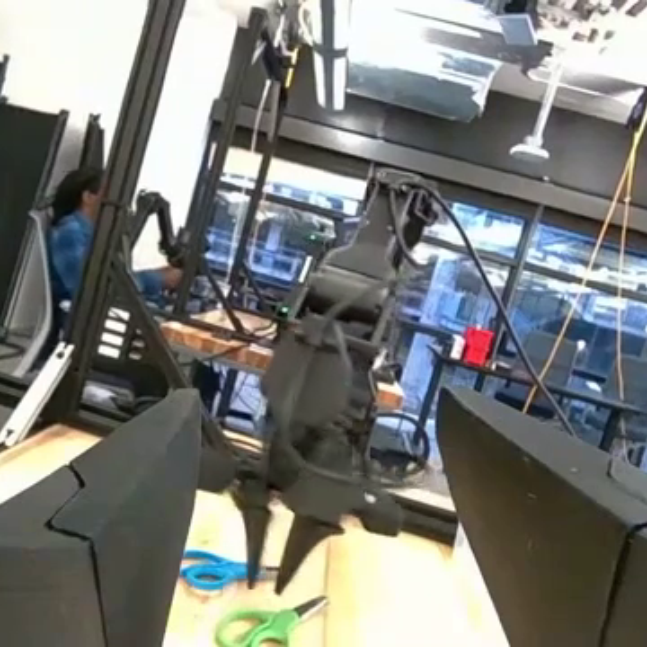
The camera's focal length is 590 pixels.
Is the green scissors located at (274, 622) positioned to the left or right of the gripper in this frame?
left
What's the along-axis gap between the gripper tips and the green scissors located at (274, 622)?
about 25.5 cm
